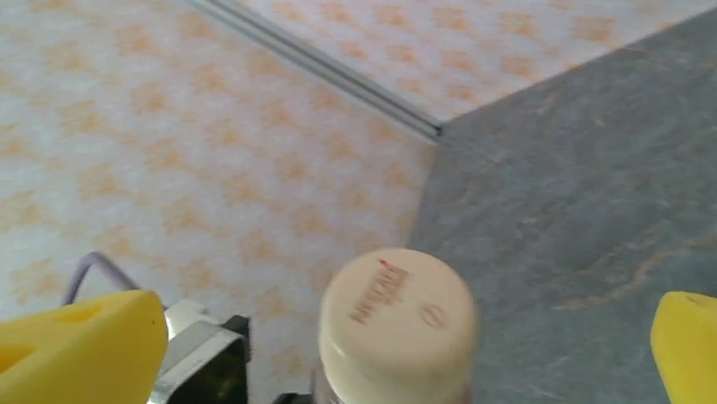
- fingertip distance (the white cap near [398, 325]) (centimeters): 0.4
